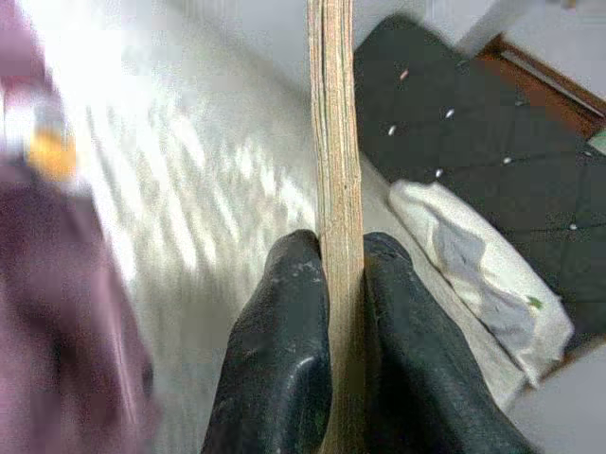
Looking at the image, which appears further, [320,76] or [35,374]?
[35,374]

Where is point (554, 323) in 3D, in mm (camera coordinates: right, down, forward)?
(604, 239, 933)

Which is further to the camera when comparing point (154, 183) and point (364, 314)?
point (154, 183)

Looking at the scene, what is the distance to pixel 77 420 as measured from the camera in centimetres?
15.5

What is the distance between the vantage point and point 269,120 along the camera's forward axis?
853 mm

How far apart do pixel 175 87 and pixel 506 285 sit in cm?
85.9

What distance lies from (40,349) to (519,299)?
99.2cm

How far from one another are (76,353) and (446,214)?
100.8 cm

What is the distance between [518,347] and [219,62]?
98.6cm

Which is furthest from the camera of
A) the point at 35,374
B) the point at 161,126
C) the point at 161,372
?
the point at 161,126

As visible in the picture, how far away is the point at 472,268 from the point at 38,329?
0.987m

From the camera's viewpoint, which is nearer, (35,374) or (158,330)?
(35,374)

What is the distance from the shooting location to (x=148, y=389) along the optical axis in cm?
20.3

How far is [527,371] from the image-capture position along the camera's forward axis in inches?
35.02

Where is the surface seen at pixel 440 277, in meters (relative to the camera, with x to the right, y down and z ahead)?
(0.331, 0.128, 0.948)

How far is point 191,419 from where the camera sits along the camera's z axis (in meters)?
0.223

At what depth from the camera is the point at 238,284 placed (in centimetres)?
35.3

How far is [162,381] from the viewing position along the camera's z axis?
22.7 cm

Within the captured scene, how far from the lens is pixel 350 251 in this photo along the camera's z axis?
8.1 centimetres

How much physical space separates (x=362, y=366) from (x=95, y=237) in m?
0.230

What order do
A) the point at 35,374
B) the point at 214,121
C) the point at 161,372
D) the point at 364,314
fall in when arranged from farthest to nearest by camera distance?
the point at 214,121, the point at 161,372, the point at 35,374, the point at 364,314

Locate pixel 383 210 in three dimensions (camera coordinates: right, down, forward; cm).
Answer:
(20.7, -4.1, 102.9)

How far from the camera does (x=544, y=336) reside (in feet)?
2.973
